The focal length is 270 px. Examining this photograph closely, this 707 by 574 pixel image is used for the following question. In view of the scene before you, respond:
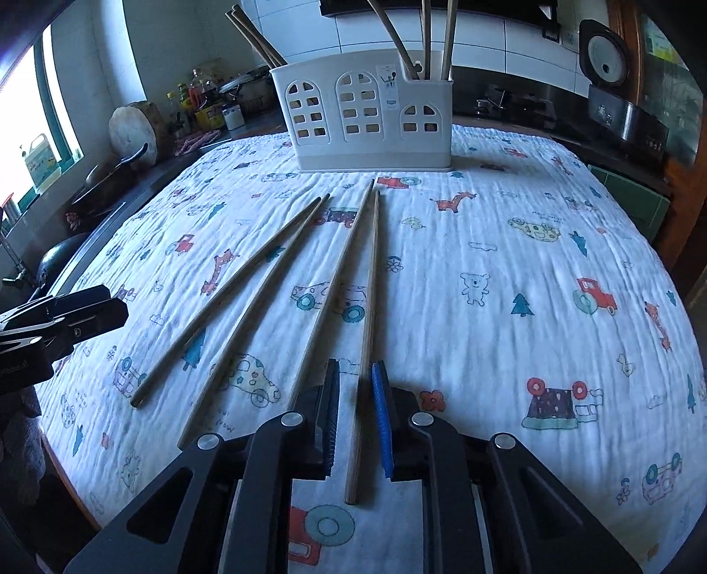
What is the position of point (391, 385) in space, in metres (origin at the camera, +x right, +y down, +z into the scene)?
(0.020, 0.042, 0.130)

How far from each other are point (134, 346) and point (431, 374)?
0.224 m

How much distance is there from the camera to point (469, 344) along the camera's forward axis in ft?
0.448

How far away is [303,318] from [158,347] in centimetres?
12.0

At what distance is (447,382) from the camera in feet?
0.412

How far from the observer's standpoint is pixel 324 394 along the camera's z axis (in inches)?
3.77

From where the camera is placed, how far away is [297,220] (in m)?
0.230

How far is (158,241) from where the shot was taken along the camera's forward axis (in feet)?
0.887

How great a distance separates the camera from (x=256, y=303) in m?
0.173

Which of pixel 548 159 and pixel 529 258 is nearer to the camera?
pixel 529 258

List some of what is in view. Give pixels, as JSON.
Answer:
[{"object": "rice cooker", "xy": [606, 58]}]

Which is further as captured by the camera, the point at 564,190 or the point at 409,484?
the point at 564,190

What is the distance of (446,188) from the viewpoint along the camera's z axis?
24.1cm

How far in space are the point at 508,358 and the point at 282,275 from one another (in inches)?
6.14

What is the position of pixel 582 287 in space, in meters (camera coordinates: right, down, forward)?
(0.167, -0.010, 0.145)

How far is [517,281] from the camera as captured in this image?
0.158m

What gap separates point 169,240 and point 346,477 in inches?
12.09

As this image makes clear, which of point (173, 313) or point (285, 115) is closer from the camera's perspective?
point (173, 313)
